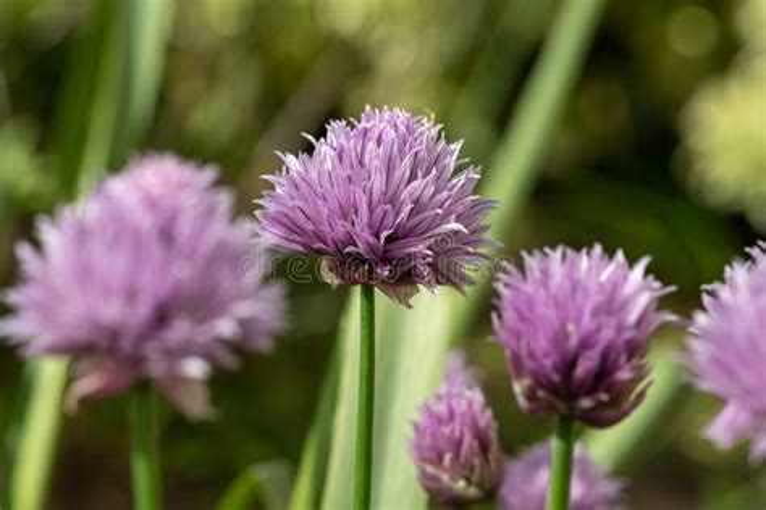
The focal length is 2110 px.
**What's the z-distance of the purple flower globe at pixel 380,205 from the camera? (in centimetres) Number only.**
30.0

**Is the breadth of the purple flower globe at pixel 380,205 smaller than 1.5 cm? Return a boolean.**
False

